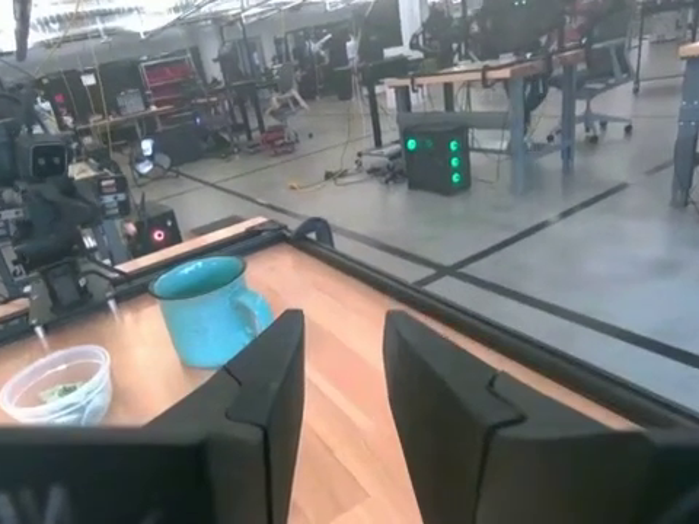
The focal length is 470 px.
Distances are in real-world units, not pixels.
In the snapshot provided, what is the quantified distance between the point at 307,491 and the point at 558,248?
99.98 inches

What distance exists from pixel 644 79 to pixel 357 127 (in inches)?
98.36

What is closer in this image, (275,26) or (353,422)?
(353,422)

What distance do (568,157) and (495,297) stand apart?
217.4 cm

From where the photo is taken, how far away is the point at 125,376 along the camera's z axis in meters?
0.525

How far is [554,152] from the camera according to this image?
380.6 cm

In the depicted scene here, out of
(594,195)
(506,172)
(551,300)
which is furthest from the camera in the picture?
(506,172)

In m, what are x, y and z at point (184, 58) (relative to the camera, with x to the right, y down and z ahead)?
(-1.686, -2.071, 4.670)

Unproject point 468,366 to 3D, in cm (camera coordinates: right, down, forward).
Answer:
(1.9, 1.7, 7.8)

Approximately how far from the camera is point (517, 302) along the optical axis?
2201mm

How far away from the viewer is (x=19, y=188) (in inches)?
21.14

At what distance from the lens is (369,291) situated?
62.9cm

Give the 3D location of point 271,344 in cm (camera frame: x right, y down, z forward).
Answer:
(-1.4, 1.5, 8.3)

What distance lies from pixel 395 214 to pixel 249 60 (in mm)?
2630

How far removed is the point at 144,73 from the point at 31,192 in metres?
4.758

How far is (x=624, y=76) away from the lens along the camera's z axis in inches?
154.64

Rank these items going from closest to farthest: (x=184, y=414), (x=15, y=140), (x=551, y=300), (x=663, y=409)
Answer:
1. (x=184, y=414)
2. (x=663, y=409)
3. (x=15, y=140)
4. (x=551, y=300)

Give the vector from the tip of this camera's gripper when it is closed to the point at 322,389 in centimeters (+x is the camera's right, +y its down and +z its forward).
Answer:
(-2.7, 10.6, 35.2)

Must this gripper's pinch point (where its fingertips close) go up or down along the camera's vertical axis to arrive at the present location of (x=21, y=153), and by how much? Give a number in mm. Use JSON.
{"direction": "up", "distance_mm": 152}

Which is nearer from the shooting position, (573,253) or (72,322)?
(72,322)

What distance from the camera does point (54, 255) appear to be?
0.641 m

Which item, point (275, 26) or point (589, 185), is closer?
point (589, 185)

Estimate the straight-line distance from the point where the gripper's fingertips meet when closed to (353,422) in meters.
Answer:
0.328

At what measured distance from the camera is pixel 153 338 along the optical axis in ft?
1.964

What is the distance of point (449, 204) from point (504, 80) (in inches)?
34.82

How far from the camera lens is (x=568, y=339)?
1916 mm

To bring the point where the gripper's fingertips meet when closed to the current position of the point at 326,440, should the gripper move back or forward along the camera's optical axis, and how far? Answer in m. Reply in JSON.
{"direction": "forward", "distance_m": 0.288}
